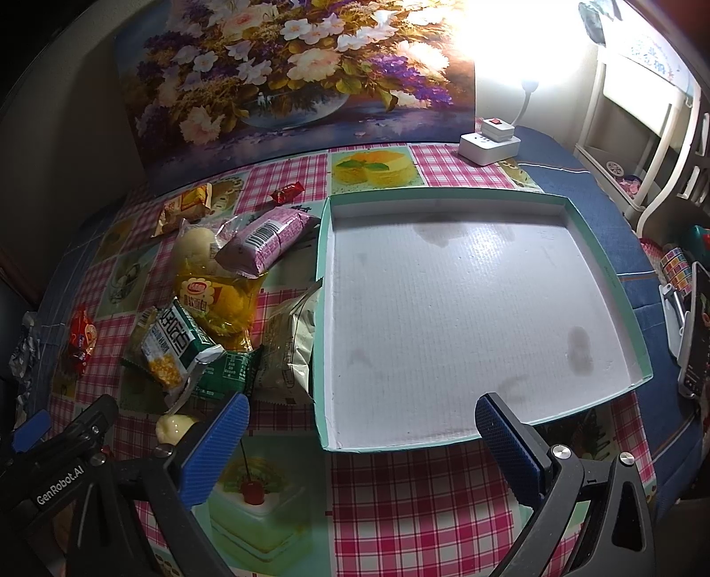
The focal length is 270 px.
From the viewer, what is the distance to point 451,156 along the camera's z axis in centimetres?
34.0

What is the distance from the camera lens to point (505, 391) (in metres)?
0.180

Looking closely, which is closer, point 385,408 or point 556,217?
point 385,408

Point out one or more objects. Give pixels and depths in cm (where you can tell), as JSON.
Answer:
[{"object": "flower painting", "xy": [293, 76]}, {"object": "empty teal-rimmed white tray", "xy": [550, 193]}, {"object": "beige pack", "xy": [291, 346], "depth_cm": 16.8}, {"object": "white power strip", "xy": [488, 142], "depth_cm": 30.8}, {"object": "small red candy", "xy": [286, 193], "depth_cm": 29.9}, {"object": "yellow bag", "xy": [222, 302], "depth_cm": 19.8}]

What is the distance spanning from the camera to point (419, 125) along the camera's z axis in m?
0.344

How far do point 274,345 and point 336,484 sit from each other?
109 millimetres

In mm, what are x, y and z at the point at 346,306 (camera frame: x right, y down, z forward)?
(-11, -5, 228)

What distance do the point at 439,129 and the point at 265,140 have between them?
10.86 inches

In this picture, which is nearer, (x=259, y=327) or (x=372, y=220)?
(x=259, y=327)

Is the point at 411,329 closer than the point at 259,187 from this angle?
Yes

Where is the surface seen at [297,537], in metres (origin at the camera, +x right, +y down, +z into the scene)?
(-0.044, 0.157, 0.140)

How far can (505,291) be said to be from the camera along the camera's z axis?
0.724 feet

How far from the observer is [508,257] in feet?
0.785

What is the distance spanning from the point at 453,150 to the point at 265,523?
1.641ft

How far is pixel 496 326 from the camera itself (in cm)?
20.6

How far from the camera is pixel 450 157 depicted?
0.338 meters

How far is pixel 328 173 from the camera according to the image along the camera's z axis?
1.101 ft

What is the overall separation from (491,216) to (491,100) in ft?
1.180
